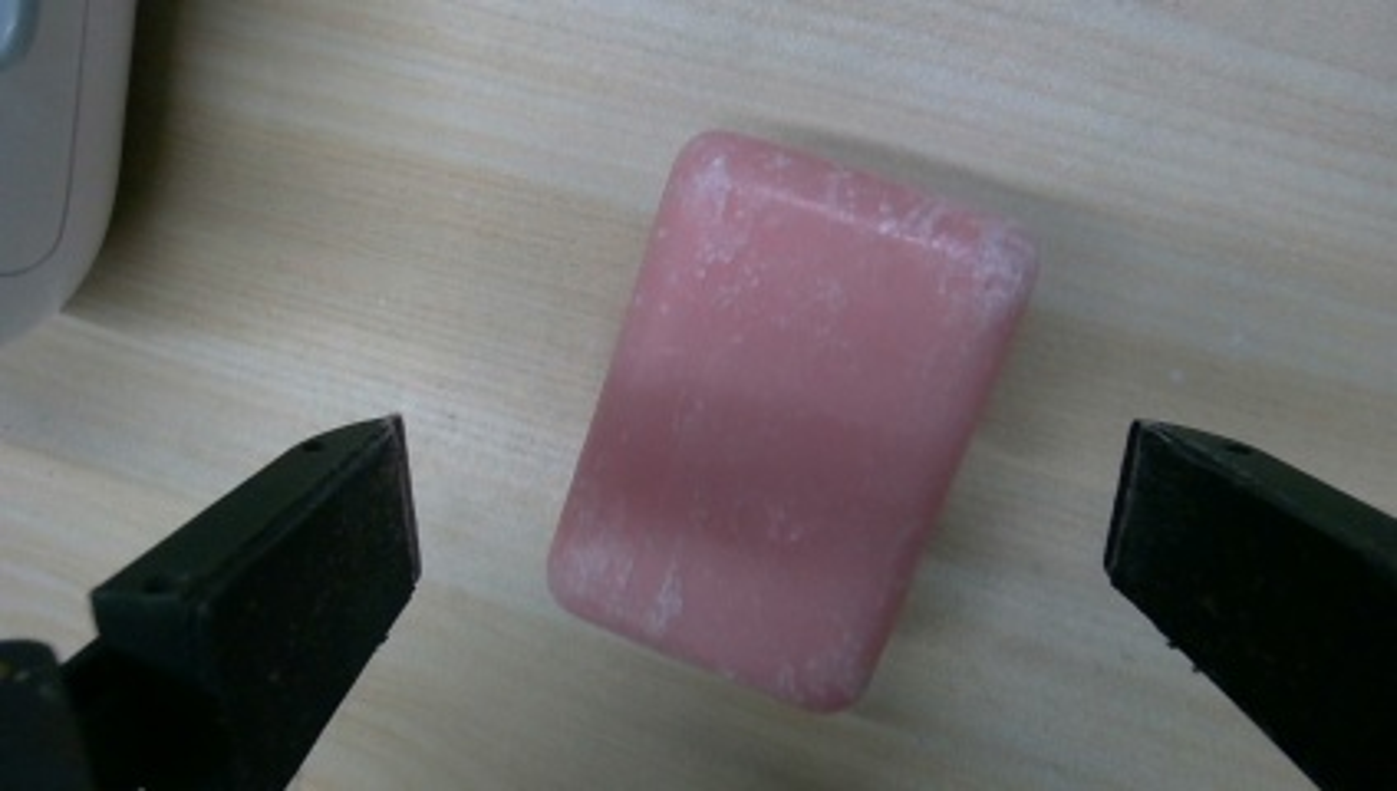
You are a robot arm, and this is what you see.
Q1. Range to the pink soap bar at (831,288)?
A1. 0.096 metres

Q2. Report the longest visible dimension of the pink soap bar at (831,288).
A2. 0.073 metres

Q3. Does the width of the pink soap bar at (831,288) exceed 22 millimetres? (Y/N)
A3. Y

